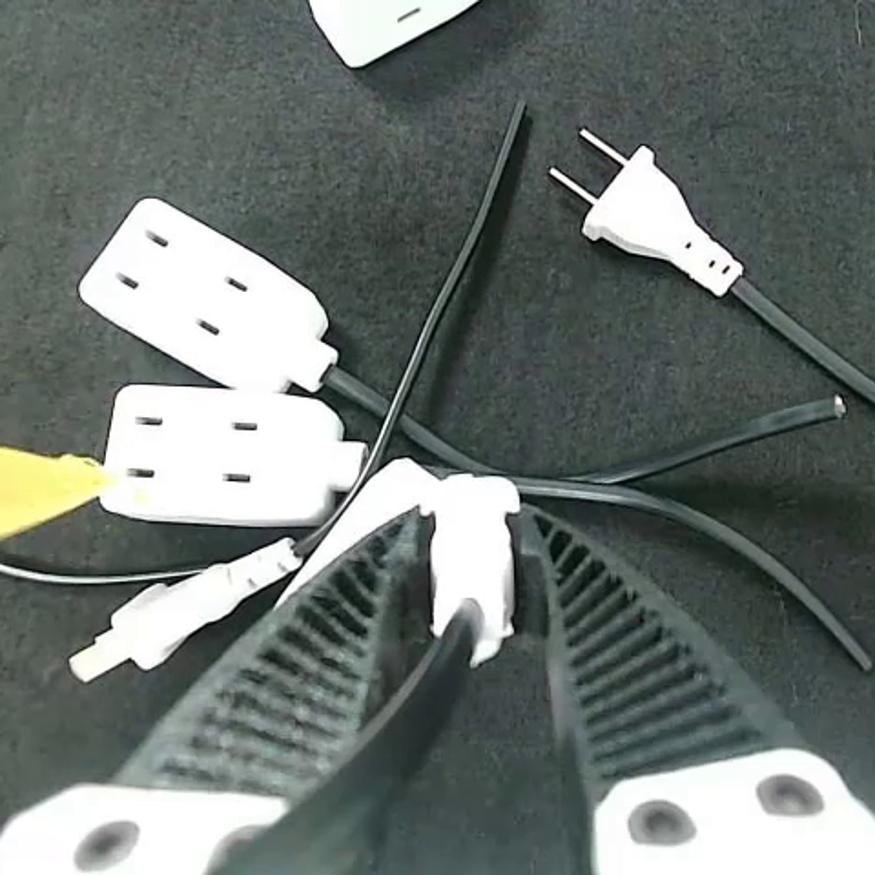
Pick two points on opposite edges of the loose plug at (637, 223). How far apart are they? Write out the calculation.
Physical span ≈ 2.0 cm
Edge pixels: (612, 244), (679, 191)
Span in the image = √((679 − 612)² + (244 − 191)²) = 85 px
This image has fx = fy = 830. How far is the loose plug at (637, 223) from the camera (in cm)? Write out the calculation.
Distance from the camera = focal length × physical span / span in the image = 830 × 2.0 / 85 = 19.5 cm
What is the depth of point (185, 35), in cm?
22.5
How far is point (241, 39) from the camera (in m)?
0.224
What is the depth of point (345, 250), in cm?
21.1
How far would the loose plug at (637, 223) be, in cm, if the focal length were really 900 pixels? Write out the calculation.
Distance from the camera = focal length × physical span / span in the image = 900 × 2.0 / 85 = 21.2 cm
